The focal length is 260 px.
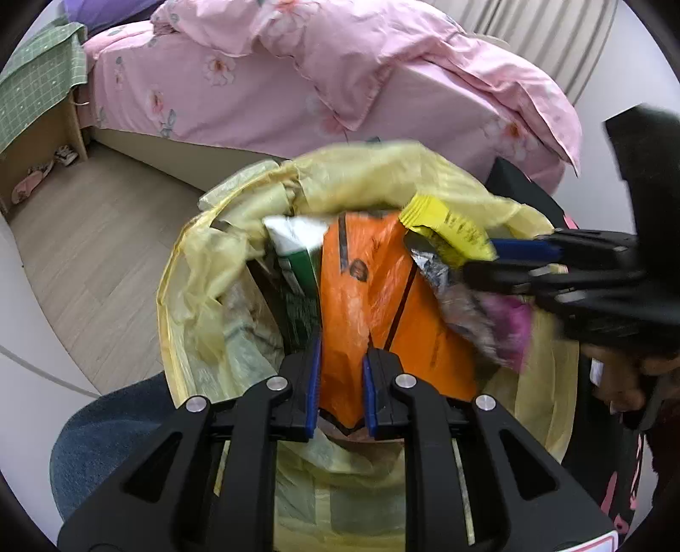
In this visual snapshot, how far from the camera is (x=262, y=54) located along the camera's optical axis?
0.366m

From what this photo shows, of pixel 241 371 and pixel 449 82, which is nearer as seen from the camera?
pixel 241 371

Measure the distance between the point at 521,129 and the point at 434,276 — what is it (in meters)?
0.395

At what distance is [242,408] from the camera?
63mm

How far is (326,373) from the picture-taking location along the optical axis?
0.102m

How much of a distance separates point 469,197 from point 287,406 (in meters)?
0.192

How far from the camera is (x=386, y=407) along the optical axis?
71 millimetres

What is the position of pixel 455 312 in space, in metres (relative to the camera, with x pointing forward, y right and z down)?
(0.138, 0.068, 0.024)

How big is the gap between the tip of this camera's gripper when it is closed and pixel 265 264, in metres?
0.062

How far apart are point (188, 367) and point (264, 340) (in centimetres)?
3.8

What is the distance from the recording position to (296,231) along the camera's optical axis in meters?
0.156

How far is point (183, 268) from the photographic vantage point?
4.44 inches

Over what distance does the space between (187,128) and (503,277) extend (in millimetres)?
786

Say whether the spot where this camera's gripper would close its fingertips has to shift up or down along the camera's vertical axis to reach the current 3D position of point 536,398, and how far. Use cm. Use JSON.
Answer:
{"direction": "down", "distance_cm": 4.3}

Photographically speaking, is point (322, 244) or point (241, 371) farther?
point (322, 244)

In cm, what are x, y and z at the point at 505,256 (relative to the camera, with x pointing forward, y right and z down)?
(14.6, 11.0, -0.9)

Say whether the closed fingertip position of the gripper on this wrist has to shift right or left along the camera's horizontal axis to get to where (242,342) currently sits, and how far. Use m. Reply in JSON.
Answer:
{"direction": "left", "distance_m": 0.040}

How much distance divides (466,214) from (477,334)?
9.6 centimetres

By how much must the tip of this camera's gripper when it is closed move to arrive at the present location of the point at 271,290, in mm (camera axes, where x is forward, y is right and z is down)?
(25, -40, -23)

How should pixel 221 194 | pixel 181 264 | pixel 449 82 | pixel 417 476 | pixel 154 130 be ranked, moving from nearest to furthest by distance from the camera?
1. pixel 417 476
2. pixel 181 264
3. pixel 221 194
4. pixel 449 82
5. pixel 154 130

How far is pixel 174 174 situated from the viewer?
2.456ft

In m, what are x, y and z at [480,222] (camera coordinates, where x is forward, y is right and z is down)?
(0.184, 0.115, -0.039)

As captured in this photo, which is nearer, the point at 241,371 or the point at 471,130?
the point at 241,371

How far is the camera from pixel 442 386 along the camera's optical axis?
0.428 ft

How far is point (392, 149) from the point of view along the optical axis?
0.554 feet

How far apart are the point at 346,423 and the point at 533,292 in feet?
0.342

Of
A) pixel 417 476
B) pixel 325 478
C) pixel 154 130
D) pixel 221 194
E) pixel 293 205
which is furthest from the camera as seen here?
pixel 154 130
